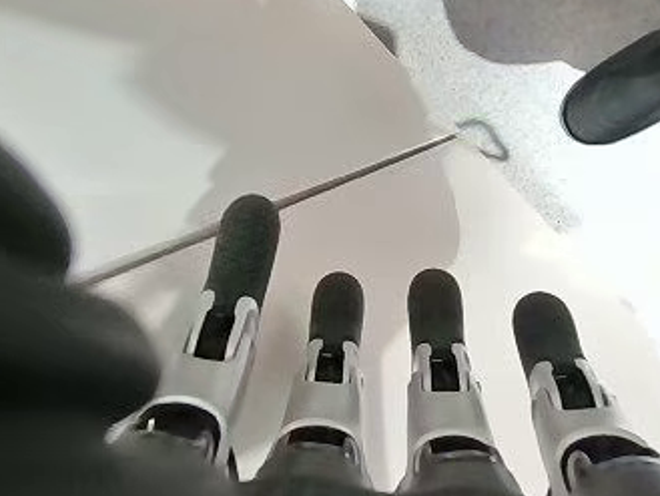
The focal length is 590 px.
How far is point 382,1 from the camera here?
1.752 feet

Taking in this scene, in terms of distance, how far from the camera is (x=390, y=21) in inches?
21.08

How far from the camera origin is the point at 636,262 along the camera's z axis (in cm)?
50.9

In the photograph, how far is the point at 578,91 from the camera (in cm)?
49.8

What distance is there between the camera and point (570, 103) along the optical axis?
50.1cm

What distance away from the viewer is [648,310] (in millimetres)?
511
